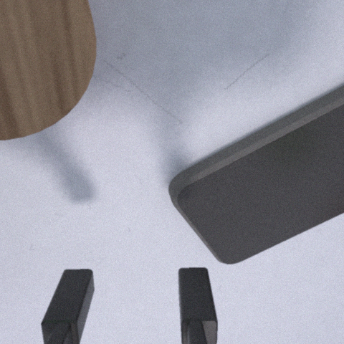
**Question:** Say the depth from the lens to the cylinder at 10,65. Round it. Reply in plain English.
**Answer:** It's roughly 7 centimeters from the lens.

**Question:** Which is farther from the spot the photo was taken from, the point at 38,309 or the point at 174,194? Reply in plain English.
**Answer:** The point at 38,309 is the more distant one.

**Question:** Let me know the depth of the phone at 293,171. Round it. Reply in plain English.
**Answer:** It's 15 centimeters away.

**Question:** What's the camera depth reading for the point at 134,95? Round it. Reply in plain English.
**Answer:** Estimated at 12 centimeters.

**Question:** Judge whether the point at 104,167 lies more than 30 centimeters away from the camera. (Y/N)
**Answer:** N

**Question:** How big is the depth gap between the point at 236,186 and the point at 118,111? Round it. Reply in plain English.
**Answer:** That's about 3 centimeters.

